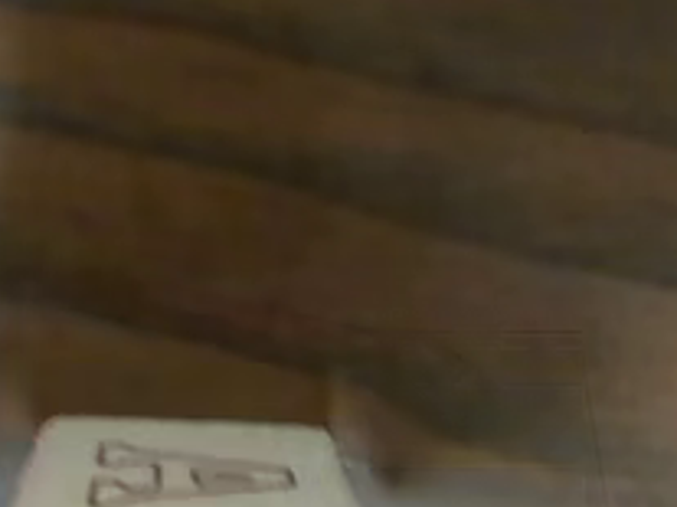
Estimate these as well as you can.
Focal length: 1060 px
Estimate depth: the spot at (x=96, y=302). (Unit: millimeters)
106 mm
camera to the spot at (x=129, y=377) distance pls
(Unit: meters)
0.108 m
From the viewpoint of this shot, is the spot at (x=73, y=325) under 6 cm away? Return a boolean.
false
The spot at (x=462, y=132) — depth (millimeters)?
109 mm
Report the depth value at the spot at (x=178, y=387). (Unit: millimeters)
109 mm
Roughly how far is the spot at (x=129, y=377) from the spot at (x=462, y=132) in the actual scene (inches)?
1.6 in
